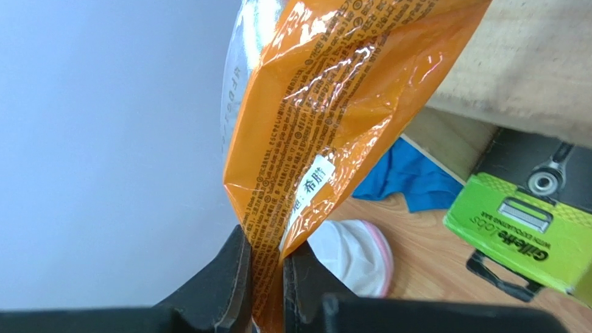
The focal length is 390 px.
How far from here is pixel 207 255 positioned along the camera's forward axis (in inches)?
31.47

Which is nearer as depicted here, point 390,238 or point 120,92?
point 120,92

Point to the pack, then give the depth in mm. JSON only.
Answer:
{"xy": [320, 105], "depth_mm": 99}

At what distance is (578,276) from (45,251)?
0.726 meters

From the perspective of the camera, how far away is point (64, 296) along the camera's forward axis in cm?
68.7

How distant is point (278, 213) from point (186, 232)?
0.692 metres

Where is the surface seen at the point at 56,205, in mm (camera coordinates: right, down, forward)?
(-399, 65, 620)

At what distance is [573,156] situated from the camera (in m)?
0.270

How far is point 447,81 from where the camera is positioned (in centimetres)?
16.3

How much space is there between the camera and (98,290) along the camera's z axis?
71.4 centimetres

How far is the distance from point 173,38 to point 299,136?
57.7 cm

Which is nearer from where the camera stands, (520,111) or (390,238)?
(520,111)

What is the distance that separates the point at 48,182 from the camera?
60.1 cm

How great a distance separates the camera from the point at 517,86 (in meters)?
0.139

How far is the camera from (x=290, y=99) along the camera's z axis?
10.0 centimetres

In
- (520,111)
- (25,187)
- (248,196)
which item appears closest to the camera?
(248,196)

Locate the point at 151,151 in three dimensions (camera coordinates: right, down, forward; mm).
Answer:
(-249, -25, 663)

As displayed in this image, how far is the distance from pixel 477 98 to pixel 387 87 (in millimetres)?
67
